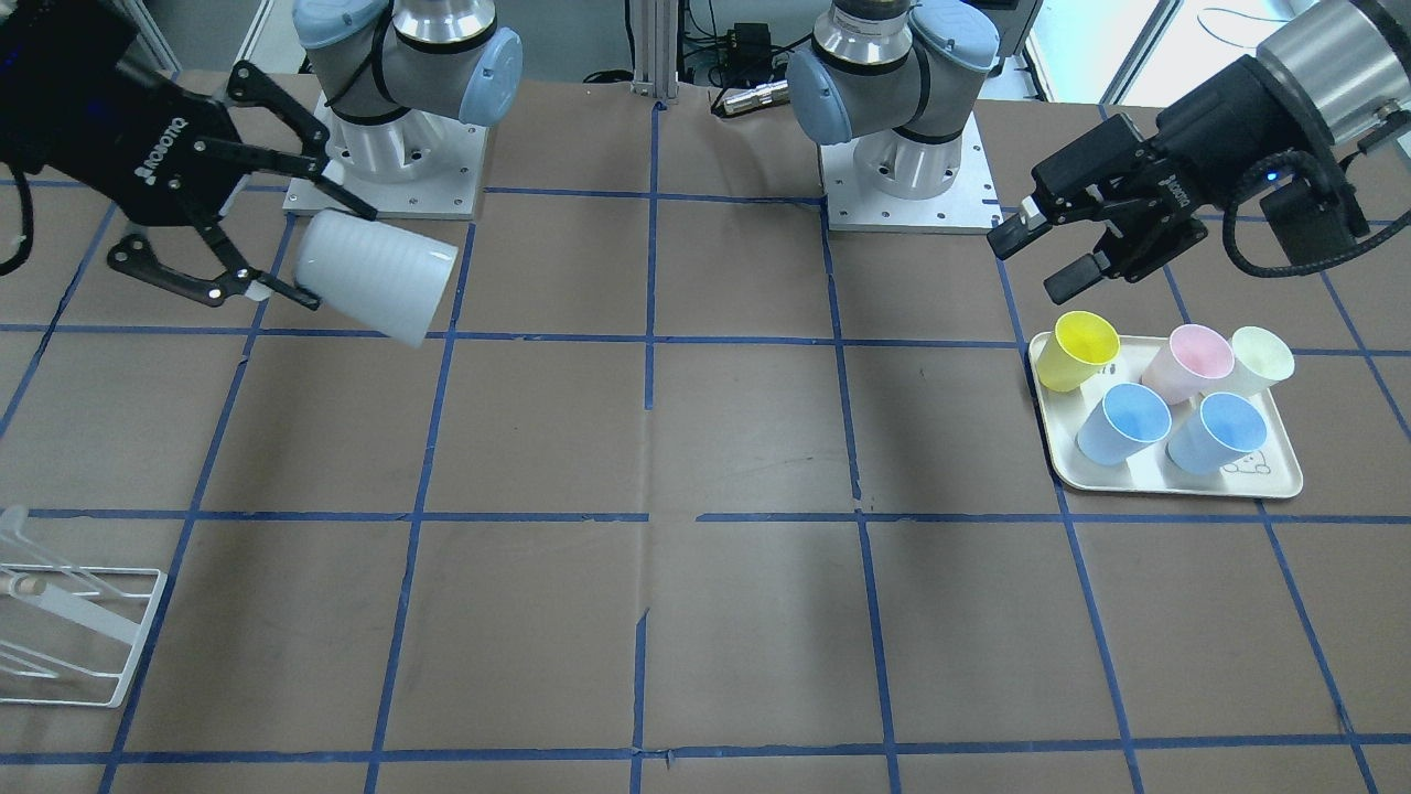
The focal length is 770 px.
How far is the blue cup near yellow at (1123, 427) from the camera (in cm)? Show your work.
Edges: (1094, 461), (1152, 393)
Real size: about 9.9 cm
Size in the image = sqrt((1152 - 1094)^2 + (461 - 393)^2) = 89 px
Distance from the camera = focal length * real size / size in the image = 770 * 9.9 / 89 = 85.7 cm
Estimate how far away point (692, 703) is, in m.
0.758
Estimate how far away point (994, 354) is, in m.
0.985
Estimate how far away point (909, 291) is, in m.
1.031
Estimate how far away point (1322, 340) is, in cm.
101.5
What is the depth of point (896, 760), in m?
0.741
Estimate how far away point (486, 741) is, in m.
0.732
